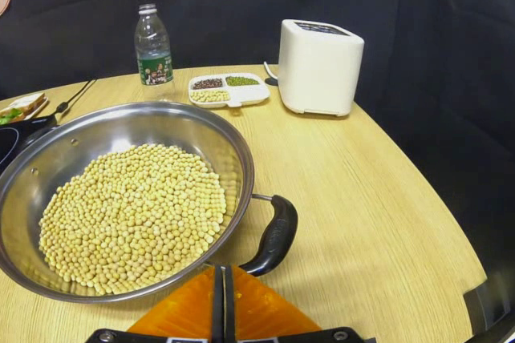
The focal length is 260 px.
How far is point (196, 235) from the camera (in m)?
0.212
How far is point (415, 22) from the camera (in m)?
0.491
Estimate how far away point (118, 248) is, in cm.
20.2
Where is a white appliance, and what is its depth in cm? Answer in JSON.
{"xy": [318, 66], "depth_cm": 34.0}
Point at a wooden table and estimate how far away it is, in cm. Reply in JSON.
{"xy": [374, 224], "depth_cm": 22.5}
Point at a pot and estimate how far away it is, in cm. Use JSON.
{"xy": [29, 185], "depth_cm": 23.2}
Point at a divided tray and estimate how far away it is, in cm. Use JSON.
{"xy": [229, 90], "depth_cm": 45.7}
